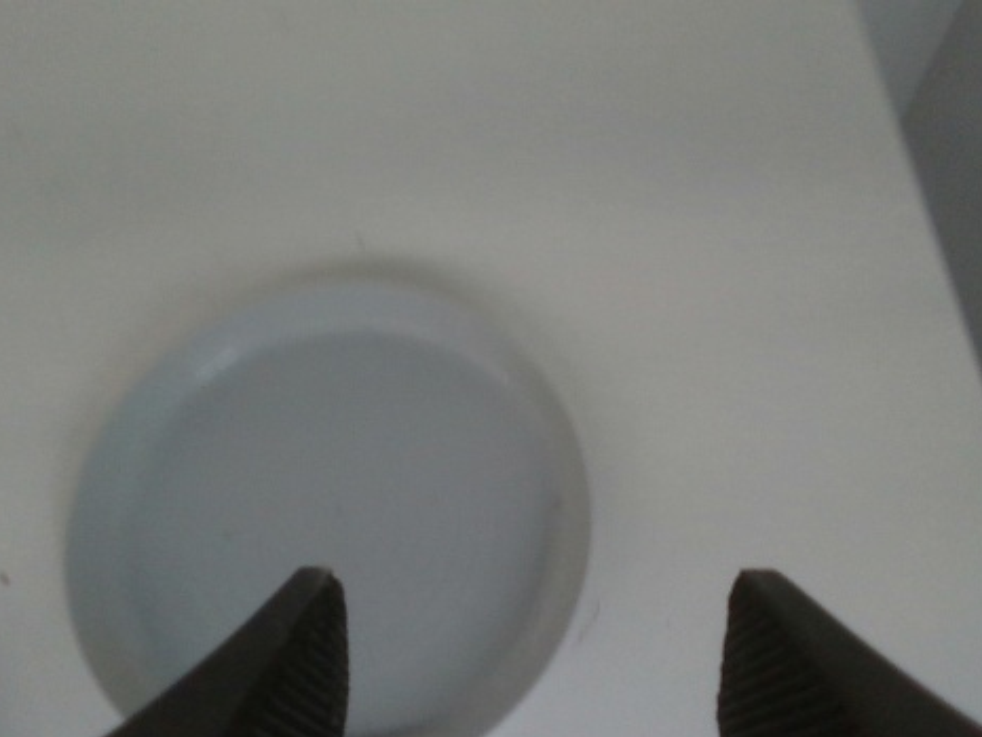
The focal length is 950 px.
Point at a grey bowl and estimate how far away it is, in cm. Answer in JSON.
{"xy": [338, 507], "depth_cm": 35.7}
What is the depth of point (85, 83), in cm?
44.1
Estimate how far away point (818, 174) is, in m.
0.390
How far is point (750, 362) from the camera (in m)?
0.364
